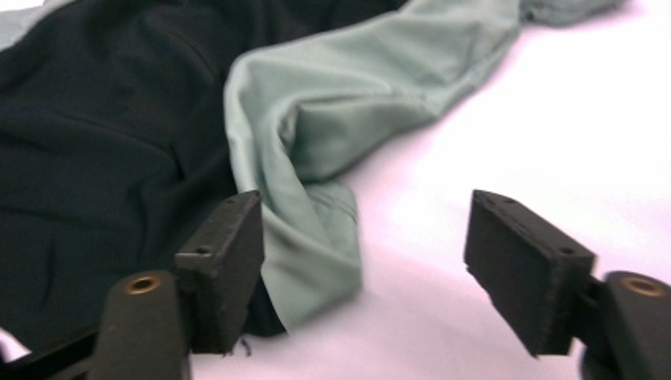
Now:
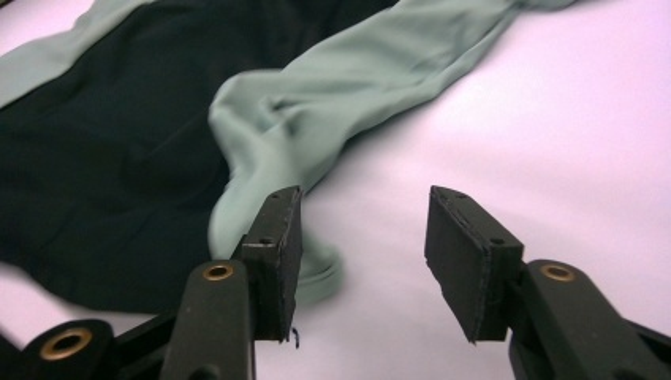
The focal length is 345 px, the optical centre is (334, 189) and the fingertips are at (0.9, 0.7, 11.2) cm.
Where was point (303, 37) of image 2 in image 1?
[294, 33]
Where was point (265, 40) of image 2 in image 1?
[252, 25]
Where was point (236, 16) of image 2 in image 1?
[221, 0]
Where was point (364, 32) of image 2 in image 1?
[370, 34]
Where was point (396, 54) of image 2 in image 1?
[399, 64]
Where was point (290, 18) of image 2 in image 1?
[282, 9]
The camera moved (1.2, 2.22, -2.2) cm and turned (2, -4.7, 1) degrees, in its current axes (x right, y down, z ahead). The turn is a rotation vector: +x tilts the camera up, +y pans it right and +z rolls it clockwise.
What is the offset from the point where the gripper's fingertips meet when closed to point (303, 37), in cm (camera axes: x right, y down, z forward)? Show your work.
Match in image 1: (294, 33)
Lens distortion: small
With the camera's turn undone = (294, 33) rotated by (-2, 4.7, -1) degrees = (320, 49)
Disparity in x = 320 - 303 = 17 px
Pixels from centre = 320 - 334 = -14 px
Depth = (focal length · move right - pixels from centre · move ahead) / disparity = (345 · 1.2 - (-14) · (-2.2)) / 17 = (414 - 30.8) / 17 = 383.2 / 17 = 22.5 cm
Right of the camera = (x - centre x) · depth / focal length = (303 - 334) · 22.5 / 345 = -2.0 cm
Down from the camera = (y - centre y) · depth / focal length = (37 - 189) · 22.5 / 345 = -9.9 cm
Offset = (right, down, depth) - fingertips = (-2.0, -9.9, 22.5) - (0.9, 0.7, 11.2) = (-2.9, -10.6, 11.3) cm
Between the fingers? no
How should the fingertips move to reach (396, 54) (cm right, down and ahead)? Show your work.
Match in image 1: (399, 64)
Lens distortion: small
With the camera's turn undone = (399, 64) rotated by (-2, 4.7, -1) degrees = (426, 74)
Disparity in x = 426 - 396 = 30 px
Pixels from centre = 426 - 334 = 92 px
Depth = (focal length · move right - pixels from centre · move ahead) / disparity = (345 · 1.2 - 92 · (-2.2)) / 30 = (414 - (-202.4)) / 30 = 616.4 / 30 = 20.5 cm
Right of the camera = (x - centre x) · depth / focal length = (396 - 334) · 20.5 / 345 = 3.7 cm
Down from the camera = (y - centre y) · depth / focal length = (54 - 189) · 20.5 / 345 = -8.0 cm
Offset = (right, down, depth) - fingertips = (3.7, -8.0, 20.5) - (0.9, 0.7, 11.2) = (2.8, -8.7, 9.3) cm
Between the fingers? no
